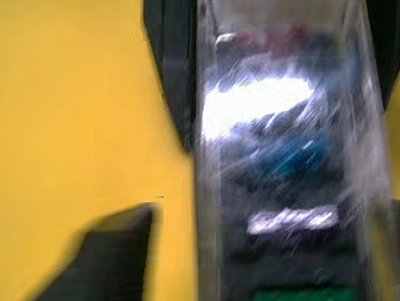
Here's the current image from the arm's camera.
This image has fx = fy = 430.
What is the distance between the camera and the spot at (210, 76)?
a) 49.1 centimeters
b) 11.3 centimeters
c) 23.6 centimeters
b

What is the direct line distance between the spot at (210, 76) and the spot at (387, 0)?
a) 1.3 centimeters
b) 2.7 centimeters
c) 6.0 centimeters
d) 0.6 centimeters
c

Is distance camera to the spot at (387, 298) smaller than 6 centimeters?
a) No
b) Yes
a

